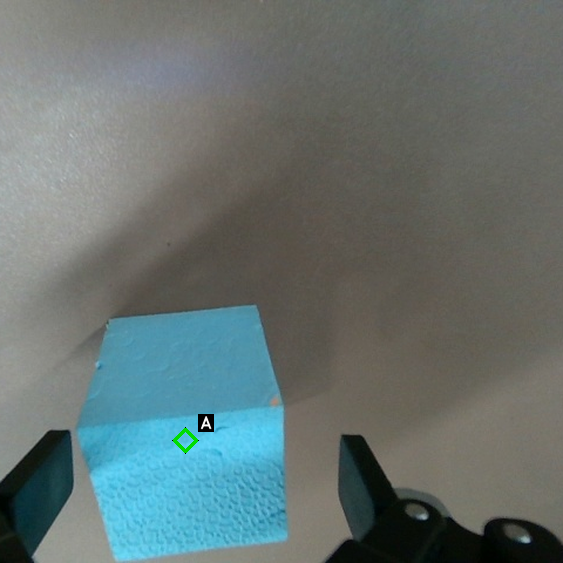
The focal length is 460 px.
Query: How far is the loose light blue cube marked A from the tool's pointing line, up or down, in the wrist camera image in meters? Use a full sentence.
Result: The up/down move of the end effector in its own frame that lines it up with the loose light blue cube marked A is 0.021 metres up.
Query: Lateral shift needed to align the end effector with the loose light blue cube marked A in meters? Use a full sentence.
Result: The horizontal offset in the image from the tool tip to the loose light blue cube marked A is 0.004 metres left.
